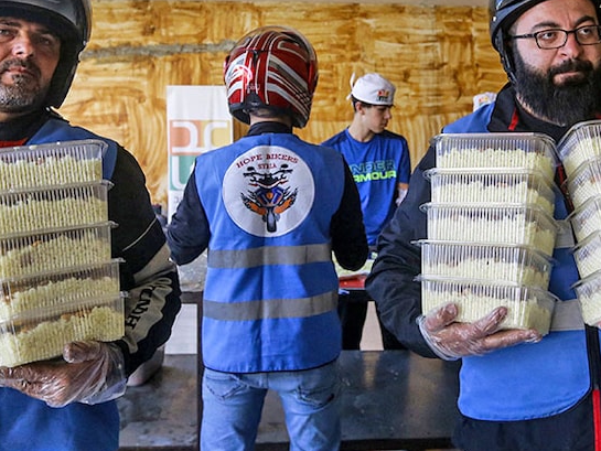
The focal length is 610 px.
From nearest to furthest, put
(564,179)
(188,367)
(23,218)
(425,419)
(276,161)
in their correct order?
1. (23,218)
2. (564,179)
3. (276,161)
4. (425,419)
5. (188,367)

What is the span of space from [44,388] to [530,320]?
804 millimetres

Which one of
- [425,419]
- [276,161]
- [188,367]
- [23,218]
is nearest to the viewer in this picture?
[23,218]

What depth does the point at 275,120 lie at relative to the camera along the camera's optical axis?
1.83m

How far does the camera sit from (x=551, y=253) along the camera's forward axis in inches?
44.8

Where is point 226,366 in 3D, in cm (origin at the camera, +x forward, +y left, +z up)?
(172, 21, -40)

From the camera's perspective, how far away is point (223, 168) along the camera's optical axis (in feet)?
5.80

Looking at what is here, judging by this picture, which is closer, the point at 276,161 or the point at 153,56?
the point at 276,161

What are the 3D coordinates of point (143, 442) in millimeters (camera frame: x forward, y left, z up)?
(2049, 538, -747)

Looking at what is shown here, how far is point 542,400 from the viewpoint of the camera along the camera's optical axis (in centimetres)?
119

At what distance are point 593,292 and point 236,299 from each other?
0.94 m

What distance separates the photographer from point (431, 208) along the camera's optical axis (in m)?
1.12

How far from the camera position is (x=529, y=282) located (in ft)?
3.51

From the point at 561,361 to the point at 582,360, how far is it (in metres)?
0.04

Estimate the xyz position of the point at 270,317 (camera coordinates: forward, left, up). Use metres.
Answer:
(1.73, 0.09, -0.26)

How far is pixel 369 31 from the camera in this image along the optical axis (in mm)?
7327

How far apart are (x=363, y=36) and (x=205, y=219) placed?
19.7 ft

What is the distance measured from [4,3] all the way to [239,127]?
19.8 ft

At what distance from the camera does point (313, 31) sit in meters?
7.25

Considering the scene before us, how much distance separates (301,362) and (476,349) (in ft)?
2.36

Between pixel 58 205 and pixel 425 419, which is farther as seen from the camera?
pixel 425 419

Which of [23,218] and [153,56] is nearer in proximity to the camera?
[23,218]

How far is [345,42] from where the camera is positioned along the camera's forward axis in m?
7.30
